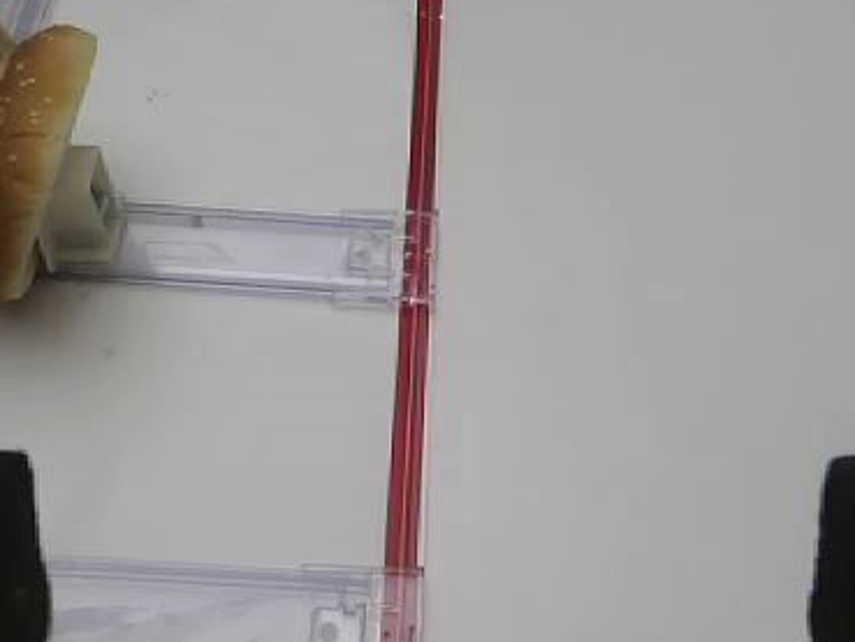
Suppose the image were accidentally flipped horizontally. Would the seeded bun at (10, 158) then show up to the left or right of the red strip?
a) right b) left
a
Working up from the photo's lower edge, would the seeded bun be met sooner than the red strip?
a) no b) yes
a
If this photo were cropped to just its left half, would most of the seeded bun survive the crop?
a) yes b) no
a
A horizontal line sweeps down the photo from the top edge. Which of the red strip or the seeded bun does it touch first?
a) the red strip b) the seeded bun
b
